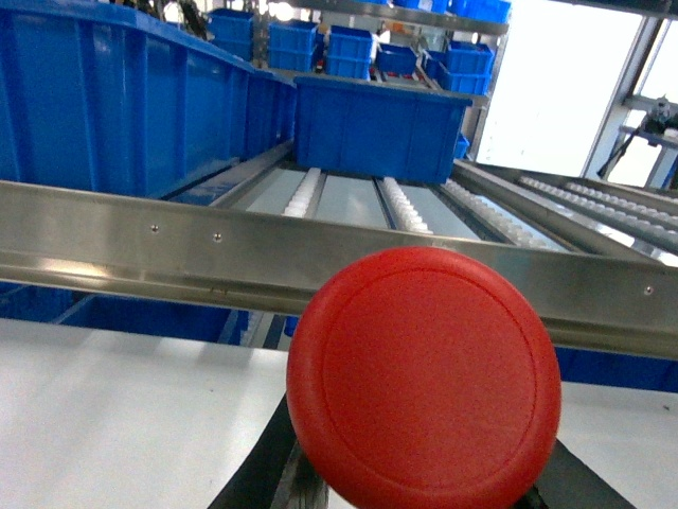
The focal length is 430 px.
Input: Pixel <21, 399> — depth in inches? No need to be exact. Digits only.
Output: 15
Input: Depth difference? pixel <553, 176> vs. the round red button near <425, 376>. Measure in inches. No need to be exact. Digits only.
Output: 50
Input: camera to pixel <450, 107> distance pls
Measure in inches. No need to be exact. Digits only.
Output: 33
Input: If I'm looking through this camera, how far away is pixel <101, 404> in inches? No need to be exact. Digits only.
Output: 16
Input: From the camera's viewpoint, is pixel <606, 204> closer in than pixel <31, 390>? Answer yes or no.
Output: No
Input: How far is pixel <31, 390> away from the round red button near <425, 376> in inches? No need to be exact. Digits only.
Output: 18
